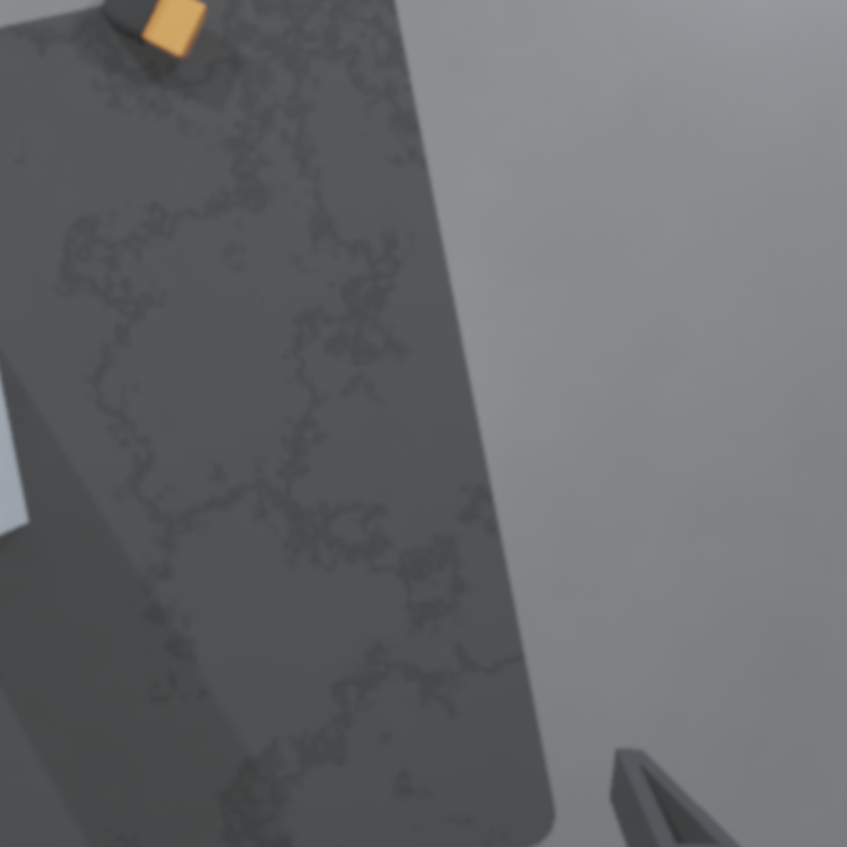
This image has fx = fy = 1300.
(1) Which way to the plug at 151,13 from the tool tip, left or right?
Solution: Left.
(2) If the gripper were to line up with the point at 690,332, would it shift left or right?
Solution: Right.
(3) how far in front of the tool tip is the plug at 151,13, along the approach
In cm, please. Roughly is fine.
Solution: ~36 centimetres.
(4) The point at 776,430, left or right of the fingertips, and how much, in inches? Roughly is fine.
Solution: Right: 7 inches.
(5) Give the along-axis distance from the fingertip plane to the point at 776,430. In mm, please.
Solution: ~323 millimetres.
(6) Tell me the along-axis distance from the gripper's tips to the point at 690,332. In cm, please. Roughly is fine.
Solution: ~33 centimetres.
